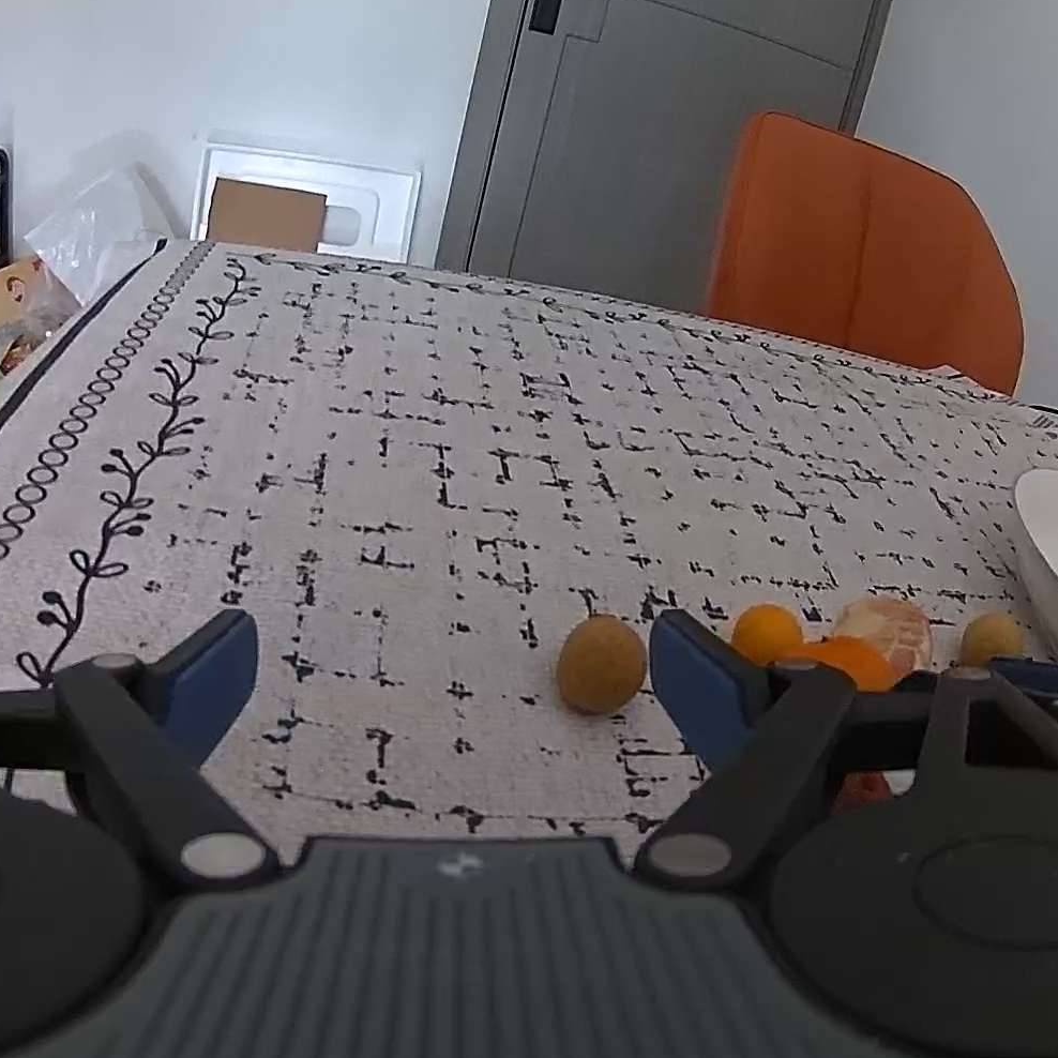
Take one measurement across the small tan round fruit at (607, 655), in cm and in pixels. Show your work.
Actual span ~ 2.7 cm
Edges: (579, 712), (624, 622)
Span in pixels = sqrt((624 - 579)**2 + (712 - 622)**2) = 101 px
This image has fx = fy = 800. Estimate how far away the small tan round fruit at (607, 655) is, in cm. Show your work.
Distance from the camera = focal length * actual span / span in pixels = 800 * 2.7 / 101 = 21.4 cm
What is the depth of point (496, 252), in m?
1.720
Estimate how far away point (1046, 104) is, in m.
1.007
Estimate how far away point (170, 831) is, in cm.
6.1
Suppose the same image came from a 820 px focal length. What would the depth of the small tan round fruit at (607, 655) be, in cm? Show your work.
Distance from the camera = focal length * actual span / span in pixels = 820 * 2.7 / 101 = 21.9 cm
